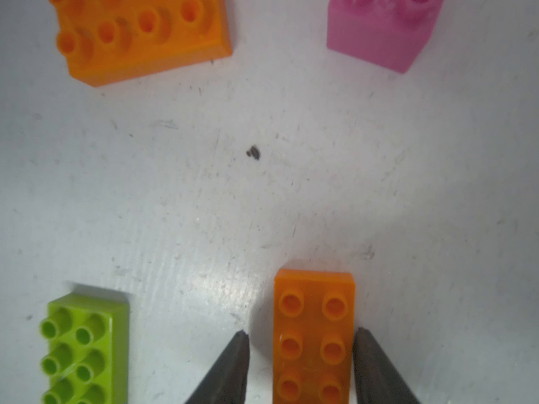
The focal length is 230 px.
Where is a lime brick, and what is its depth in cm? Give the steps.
Pixel: (85, 346)
Opposite edges: (47, 348), (127, 348)
Apparent span = 127 - 47 = 80 px
True span ~ 3.5 cm
Depth = focal length * true span / apparent span = 230 * 3.5 / 80 = 10.1 cm
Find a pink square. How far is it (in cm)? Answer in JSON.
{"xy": [382, 31], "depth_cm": 6.7}
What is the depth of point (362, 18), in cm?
6.6
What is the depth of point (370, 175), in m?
0.088
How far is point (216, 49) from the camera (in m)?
0.085
